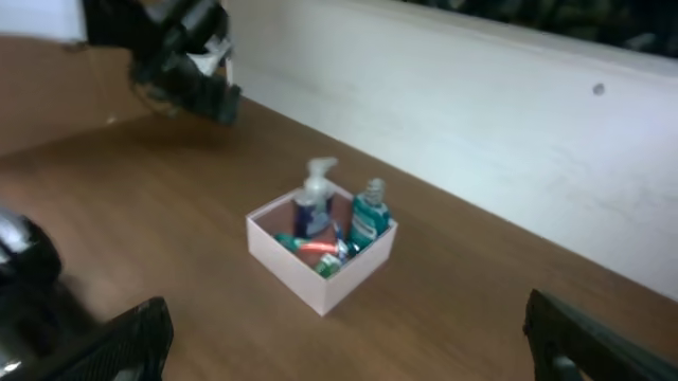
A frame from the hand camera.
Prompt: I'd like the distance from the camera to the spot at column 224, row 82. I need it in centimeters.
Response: 52.9

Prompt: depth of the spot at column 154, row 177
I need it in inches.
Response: 31.7

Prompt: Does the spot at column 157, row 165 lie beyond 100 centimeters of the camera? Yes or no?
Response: no

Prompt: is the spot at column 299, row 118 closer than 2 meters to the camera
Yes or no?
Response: yes

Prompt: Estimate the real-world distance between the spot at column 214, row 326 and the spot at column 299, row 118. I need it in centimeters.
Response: 73.7

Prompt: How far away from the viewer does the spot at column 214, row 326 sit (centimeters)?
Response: 52.7

